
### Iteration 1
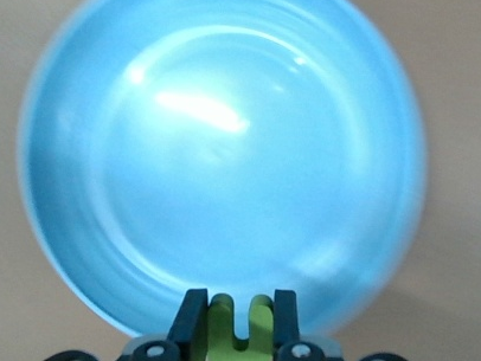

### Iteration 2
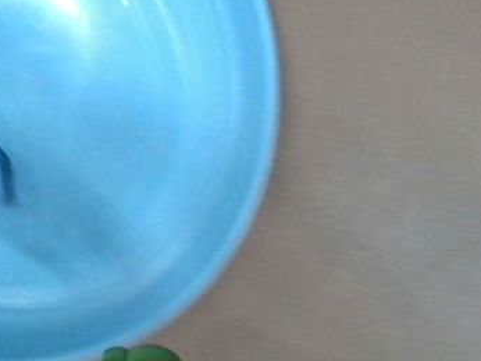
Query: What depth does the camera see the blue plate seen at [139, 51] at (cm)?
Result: The photo places the blue plate seen at [139, 51] at a depth of 19.0 centimeters.
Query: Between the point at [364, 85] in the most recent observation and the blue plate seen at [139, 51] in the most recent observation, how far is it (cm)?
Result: The distance separating the blue plate seen at [139, 51] in the most recent observation and the point at [364, 85] in the most recent observation is roughly 8.3 centimeters.
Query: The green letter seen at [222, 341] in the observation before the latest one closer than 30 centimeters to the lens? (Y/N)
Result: Y
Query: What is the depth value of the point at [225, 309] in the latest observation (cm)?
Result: Seen from the camera, the point at [225, 309] in the latest observation lies at a depth of 22.6 centimeters.
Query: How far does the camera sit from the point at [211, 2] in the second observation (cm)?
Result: Judging by eye, the point at [211, 2] in the second observation is 17.9 centimeters from the camera.
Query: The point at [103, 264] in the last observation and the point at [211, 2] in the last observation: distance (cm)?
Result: Going straight from the point at [103, 264] in the last observation to the point at [211, 2] in the last observation covers 10.3 centimeters.
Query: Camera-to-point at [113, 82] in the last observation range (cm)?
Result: The point at [113, 82] in the last observation has a depth from the camera of 19.2 centimeters.
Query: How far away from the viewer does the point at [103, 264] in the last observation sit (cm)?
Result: The point at [103, 264] in the last observation appears at a camera distance of 20.3 centimeters.
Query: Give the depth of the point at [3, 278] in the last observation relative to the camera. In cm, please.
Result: Relative to the camera, the point at [3, 278] in the last observation sits at a depth of 20.2 centimeters.
